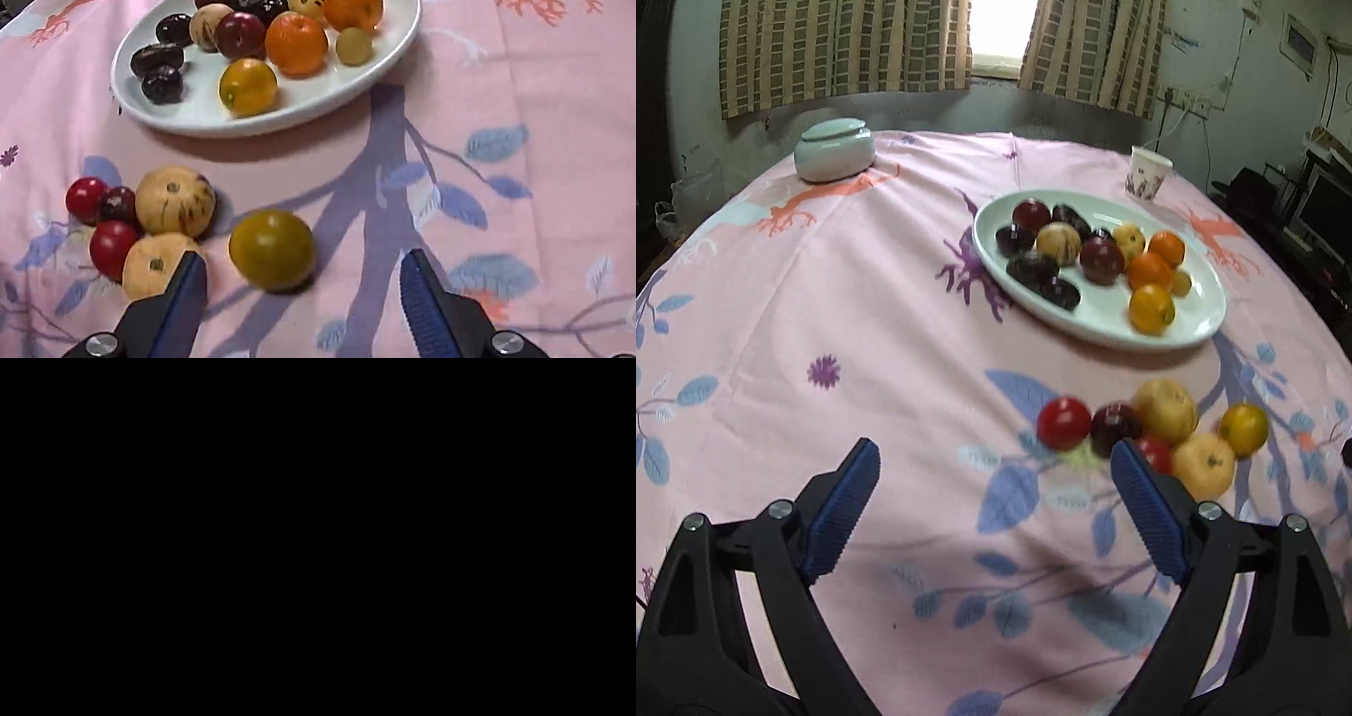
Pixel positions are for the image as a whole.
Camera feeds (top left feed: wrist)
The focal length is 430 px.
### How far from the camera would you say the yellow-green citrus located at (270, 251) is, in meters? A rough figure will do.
approx. 0.19m

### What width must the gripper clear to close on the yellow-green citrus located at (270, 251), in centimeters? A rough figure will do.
approx. 4cm

